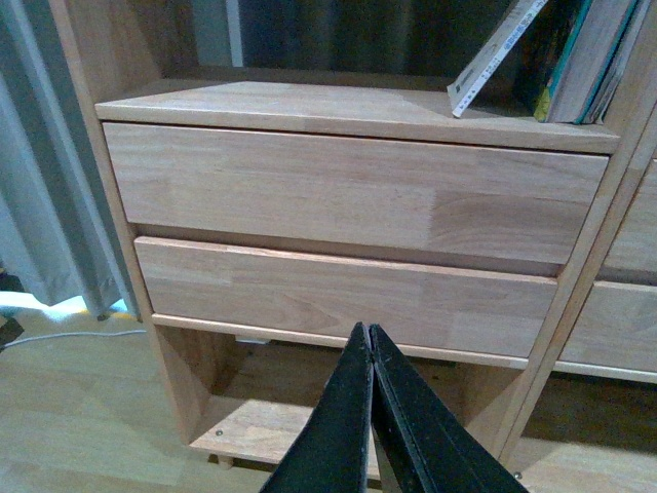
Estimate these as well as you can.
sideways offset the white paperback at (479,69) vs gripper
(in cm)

15.1 centimeters right, roughly.

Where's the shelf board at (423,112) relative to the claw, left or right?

Easy: right.

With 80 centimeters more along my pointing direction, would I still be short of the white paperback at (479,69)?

No.

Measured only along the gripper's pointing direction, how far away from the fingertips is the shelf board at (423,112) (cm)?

38.9 centimeters or so.

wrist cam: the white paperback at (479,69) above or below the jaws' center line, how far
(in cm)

Roughly 2.1 centimeters up.

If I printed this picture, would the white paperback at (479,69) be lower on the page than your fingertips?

No.

